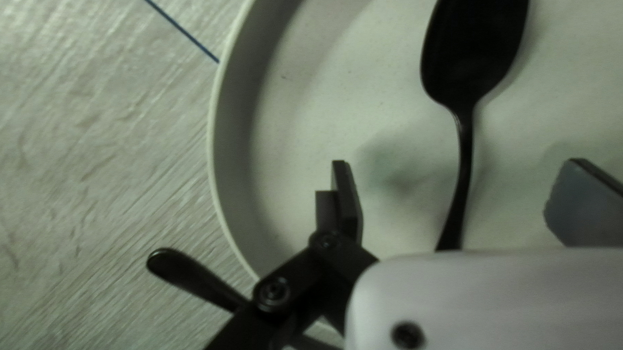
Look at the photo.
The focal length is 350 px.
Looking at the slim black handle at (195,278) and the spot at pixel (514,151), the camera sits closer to the spot at pixel (514,151).
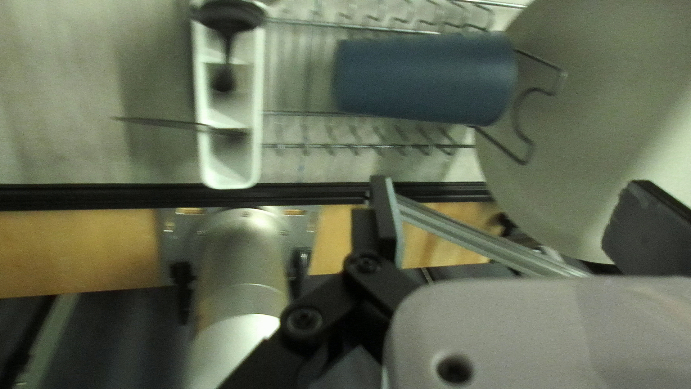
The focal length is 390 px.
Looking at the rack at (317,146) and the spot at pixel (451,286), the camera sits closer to the spot at pixel (451,286).
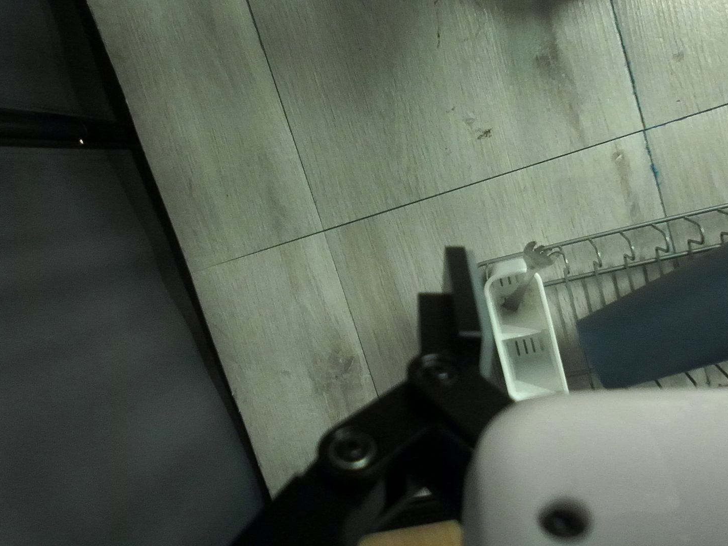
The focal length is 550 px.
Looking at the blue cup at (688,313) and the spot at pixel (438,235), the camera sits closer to the blue cup at (688,313).
